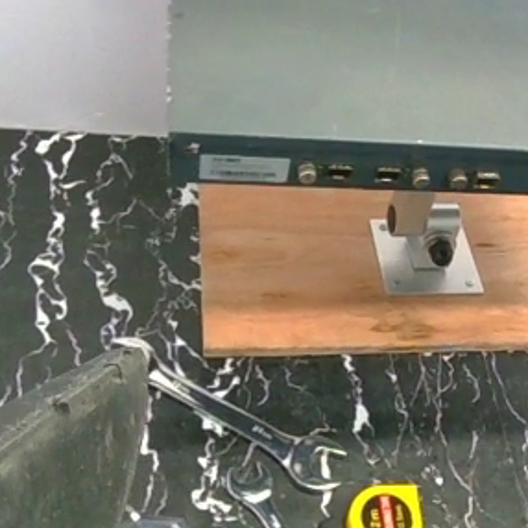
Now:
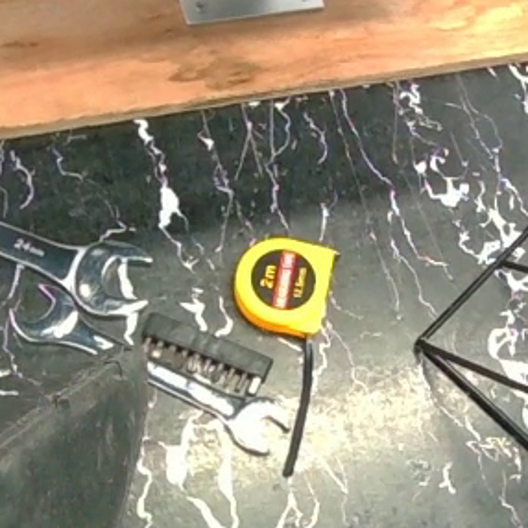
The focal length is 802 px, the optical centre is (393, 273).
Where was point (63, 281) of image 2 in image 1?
[283, 459]
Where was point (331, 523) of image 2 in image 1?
out of view
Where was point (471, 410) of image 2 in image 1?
out of view
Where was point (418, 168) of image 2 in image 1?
out of view
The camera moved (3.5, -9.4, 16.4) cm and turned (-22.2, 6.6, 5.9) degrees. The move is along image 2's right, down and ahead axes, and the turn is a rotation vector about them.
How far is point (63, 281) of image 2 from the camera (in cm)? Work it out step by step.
Same point in image 1: (283, 459)
Lens distortion: small
Without the rotation = (283, 459) rotated by (22.2, -6.6, -5.9) degrees = (192, 160)
Shift in x = 192 − 63 = 129 px
Pixels from centre = 192 − 393 = -201 px
Depth = (focal length × move right − pixels from centre × move ahead) / shift = (802 × 3.5 − (-201) × 16.4) / 129 = (2807 − (-3296.4)) / 129 = 6103.4 / 129 = 47.3 cm
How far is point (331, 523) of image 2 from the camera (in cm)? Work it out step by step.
Same point in image 1: out of view, so can't triangulate
Estimated depth ≈ 46.2 cm
